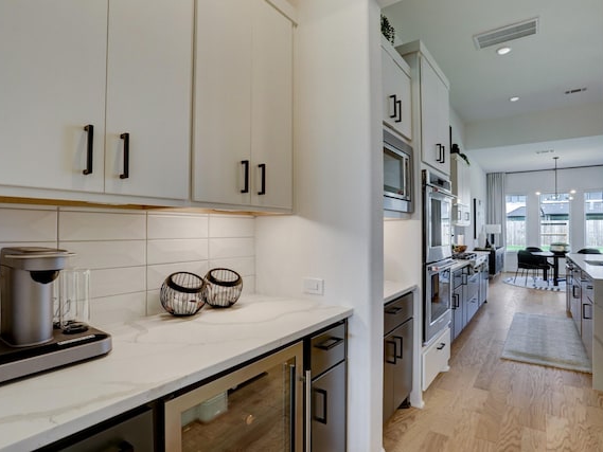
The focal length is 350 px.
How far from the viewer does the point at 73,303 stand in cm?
124

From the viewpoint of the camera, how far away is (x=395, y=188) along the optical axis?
221 cm

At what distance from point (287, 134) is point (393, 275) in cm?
133

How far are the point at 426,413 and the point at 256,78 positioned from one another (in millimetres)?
2360

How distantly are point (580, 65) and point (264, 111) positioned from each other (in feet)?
15.4

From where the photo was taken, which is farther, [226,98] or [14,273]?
[226,98]

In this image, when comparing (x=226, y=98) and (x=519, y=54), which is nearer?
(x=226, y=98)

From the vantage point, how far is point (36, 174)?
0.95 metres

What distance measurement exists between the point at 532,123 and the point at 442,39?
3.48 meters

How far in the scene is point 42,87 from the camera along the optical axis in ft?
3.17

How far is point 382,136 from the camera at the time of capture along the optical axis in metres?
1.79

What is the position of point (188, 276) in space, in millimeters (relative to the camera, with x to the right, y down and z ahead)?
(-539, 242, 1659)

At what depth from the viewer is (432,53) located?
3981mm

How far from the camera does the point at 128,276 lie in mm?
1471

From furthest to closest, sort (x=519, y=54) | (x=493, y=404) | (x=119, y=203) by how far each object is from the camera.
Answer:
1. (x=519, y=54)
2. (x=493, y=404)
3. (x=119, y=203)

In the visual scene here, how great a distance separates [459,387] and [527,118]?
212 inches

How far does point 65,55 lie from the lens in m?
1.00

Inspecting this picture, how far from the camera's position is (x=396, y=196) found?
2184 mm

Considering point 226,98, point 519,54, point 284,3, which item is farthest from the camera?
point 519,54

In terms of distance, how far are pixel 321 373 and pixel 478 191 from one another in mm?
8020

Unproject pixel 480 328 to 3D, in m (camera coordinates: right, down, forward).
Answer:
(2.25, 1.29, 4.28)

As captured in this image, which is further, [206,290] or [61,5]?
[206,290]

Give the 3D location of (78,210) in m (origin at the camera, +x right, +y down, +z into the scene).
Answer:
(-0.84, -0.06, 1.32)
